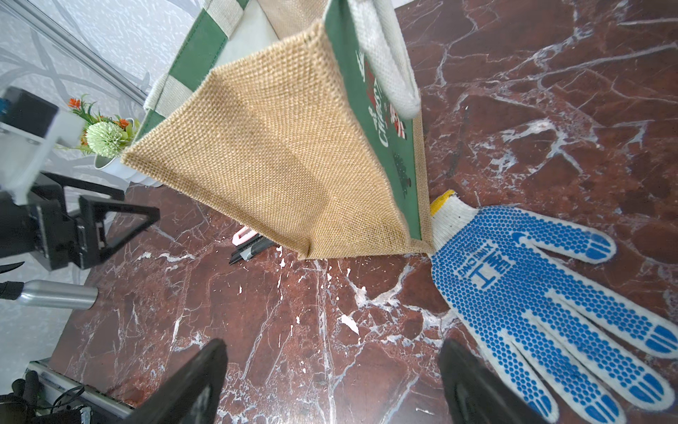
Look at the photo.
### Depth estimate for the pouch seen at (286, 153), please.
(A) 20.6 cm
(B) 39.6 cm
(A) 20.6 cm

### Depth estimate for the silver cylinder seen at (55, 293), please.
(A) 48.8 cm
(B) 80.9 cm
(A) 48.8 cm

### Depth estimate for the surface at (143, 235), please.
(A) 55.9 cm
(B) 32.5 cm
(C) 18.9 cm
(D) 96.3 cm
(A) 55.9 cm

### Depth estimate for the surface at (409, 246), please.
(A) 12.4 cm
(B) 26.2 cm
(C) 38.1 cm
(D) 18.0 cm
(B) 26.2 cm

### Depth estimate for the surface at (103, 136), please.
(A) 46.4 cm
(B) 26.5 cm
(A) 46.4 cm

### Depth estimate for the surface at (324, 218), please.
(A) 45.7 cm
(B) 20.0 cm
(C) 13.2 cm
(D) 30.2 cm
(D) 30.2 cm

